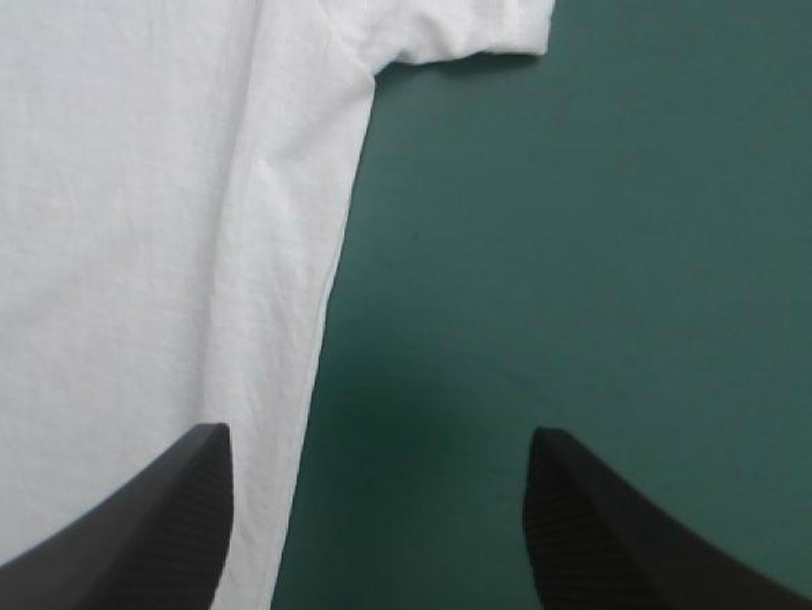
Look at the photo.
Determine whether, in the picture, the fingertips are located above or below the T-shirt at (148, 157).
In the picture, the fingertips are below the T-shirt at (148, 157).
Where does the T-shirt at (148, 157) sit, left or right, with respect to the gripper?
Looks like left.
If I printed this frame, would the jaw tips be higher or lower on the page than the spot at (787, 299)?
In the frame, the jaw tips appear lower than the spot at (787, 299).
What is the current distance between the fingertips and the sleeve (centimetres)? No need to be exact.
The sleeve is 17 cm away.
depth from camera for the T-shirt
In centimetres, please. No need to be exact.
It's 23 cm away.
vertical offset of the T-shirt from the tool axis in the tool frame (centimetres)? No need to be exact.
I'd say 4 cm up.
